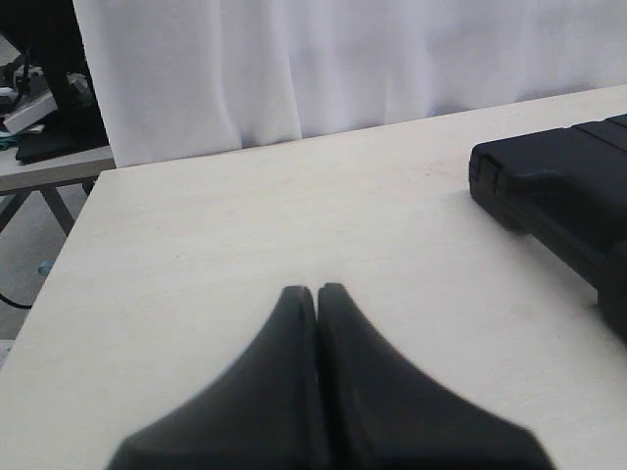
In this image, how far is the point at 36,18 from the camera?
2.184 feet

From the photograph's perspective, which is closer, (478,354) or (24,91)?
(478,354)

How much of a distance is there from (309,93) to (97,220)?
12.45 inches

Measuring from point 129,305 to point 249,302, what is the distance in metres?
0.105

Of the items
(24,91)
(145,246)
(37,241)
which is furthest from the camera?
(37,241)

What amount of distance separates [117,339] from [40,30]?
50.8 centimetres

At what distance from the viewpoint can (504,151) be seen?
0.458 m

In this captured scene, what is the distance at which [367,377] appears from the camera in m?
0.074

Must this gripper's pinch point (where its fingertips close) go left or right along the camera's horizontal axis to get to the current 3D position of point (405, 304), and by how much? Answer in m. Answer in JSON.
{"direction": "right", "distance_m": 0.073}

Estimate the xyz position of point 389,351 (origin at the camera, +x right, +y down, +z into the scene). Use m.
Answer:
(0.013, 0.024, 0.083)

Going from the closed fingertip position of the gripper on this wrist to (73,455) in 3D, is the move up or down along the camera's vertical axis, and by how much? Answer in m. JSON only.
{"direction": "down", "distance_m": 0.119}

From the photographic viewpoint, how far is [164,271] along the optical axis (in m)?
0.456

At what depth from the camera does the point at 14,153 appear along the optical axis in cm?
74.1

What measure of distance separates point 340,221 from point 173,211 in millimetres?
194

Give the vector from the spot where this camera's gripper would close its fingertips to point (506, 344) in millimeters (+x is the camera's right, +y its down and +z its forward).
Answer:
(134, 60, 221)

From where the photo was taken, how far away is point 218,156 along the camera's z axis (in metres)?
0.669

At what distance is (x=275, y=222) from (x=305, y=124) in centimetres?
22.6

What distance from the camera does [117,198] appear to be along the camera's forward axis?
591 mm

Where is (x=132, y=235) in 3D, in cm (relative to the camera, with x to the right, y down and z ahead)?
(-19.0, 2.4, 51.5)

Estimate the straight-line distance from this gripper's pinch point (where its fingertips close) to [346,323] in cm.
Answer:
2.9

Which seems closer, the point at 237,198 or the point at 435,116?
the point at 237,198

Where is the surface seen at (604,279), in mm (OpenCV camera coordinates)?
(198, 45, 329)

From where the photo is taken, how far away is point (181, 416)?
63mm

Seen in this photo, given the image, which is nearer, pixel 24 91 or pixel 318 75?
pixel 318 75

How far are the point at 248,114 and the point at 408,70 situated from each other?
0.751ft

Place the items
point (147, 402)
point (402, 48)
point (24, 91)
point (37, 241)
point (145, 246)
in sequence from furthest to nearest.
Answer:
1. point (37, 241)
2. point (24, 91)
3. point (402, 48)
4. point (145, 246)
5. point (147, 402)

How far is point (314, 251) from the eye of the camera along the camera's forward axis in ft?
1.508
